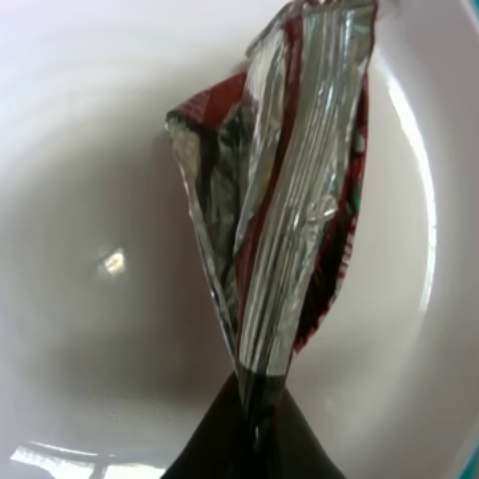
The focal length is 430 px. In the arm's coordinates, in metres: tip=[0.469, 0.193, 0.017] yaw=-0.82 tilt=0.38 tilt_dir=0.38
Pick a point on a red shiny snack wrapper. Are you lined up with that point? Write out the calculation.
Red shiny snack wrapper: at (284, 200)
Where the gripper would land: (245, 375)
Offset right in the image ≈ 0.004 m
Offset up in the image ≈ 0.042 m
Image right, in the arm's axes = (cos(yaw), sin(yaw)) = (cos(-0.82), sin(-0.82)) = (0.682, -0.731)
Image up, in the arm's axes = (-sin(yaw), cos(yaw)) = (0.731, 0.682)
Move = offset right · image right + offset up · image up = 0.004 · (0.682, -0.731) + 0.042 · (0.731, 0.682) = (0.033, 0.026) m
Target = tip + move = (0.469, 0.193) + (0.033, 0.026) = (0.502, 0.219) m
Length of the move = √(0.033² + 0.026²) = 0.042 m
Lined up (within 0.02 m)? 0.042 ≥ 0.02, so no
